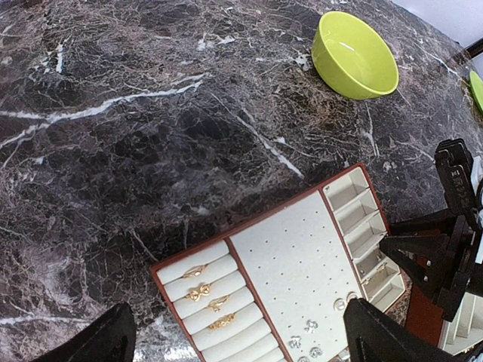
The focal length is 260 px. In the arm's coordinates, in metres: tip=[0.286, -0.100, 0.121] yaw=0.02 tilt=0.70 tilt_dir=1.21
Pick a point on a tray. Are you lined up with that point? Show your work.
Tray: pixel (302, 256)
Spot straight below the gripper: (204, 284)
Gap right in the picture ~ 0.079 m
Gap up in the picture ~ 0.016 m
Picture right, in the arm's axes = (cos(yaw), sin(yaw)) = (cos(0.02), sin(0.02)) = (1.000, 0.020)
Picture up, in the arm's axes = (-sin(yaw), cos(yaw)) = (-0.020, 1.000)
Move = gap right * picture right + gap up * picture up = 0.079 * (1.000, 0.020) + 0.016 * (-0.020, 1.000) = (0.079, 0.018) m
Goal = tip + move = (0.286, -0.100) + (0.079, 0.018) = (0.365, -0.082) m
Distance to move = sqrt(0.079**2 + 0.018**2) = 0.081 m
Lined up (within 0.02 m)? 0.081 >= 0.02, so no
